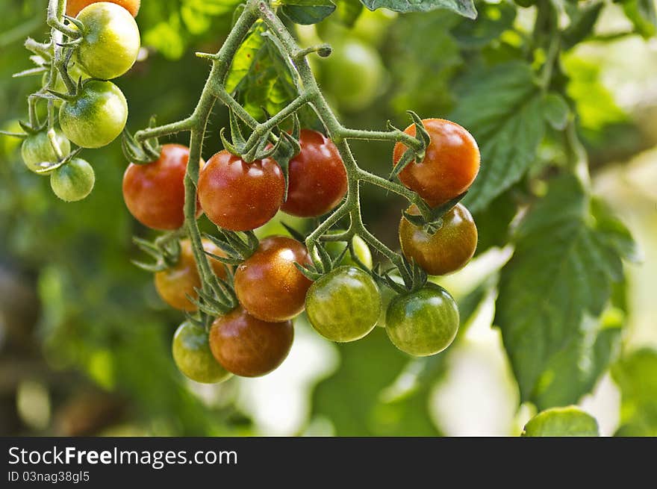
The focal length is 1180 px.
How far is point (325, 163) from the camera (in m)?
0.378
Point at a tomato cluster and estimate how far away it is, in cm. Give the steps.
Position in the image: (287, 259)
Endpoints: (156, 274), (475, 238)
Size in the image = √((475 − 156)² + (274 − 238)²) = 321 px
Real size ≈ 10.3 cm
Depth = focal length × real size ÷ size in the image = 1180 × 10.3 ÷ 321 = 37.9 cm
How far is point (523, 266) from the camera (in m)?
0.480
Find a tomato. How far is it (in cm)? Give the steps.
Position in the image: (441, 162)
Endpoints: (422, 198), (460, 126)
Size in the image = √((460 − 422)² + (198 − 126)²) = 81 px
Real size ≈ 2.5 cm
Depth = focal length × real size ÷ size in the image = 1180 × 2.5 ÷ 81 = 36.4 cm
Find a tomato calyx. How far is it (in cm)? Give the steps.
Position in the image: (409, 151)
Endpoints: (391, 181), (421, 119)
Size in the image = √((421 − 391)² + (181 − 119)²) = 69 px
Real size ≈ 2.1 cm
Depth = focal length × real size ÷ size in the image = 1180 × 2.1 ÷ 69 = 35.9 cm
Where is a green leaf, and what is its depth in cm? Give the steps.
Position in the image: (560, 296)
Endpoints: (551, 406), (571, 175)
Size in the image = √((571 − 551)² + (406 − 175)²) = 232 px
Real size ≈ 9.5 cm
Depth = focal length × real size ÷ size in the image = 1180 × 9.5 ÷ 232 = 48.3 cm
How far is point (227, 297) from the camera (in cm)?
40.2
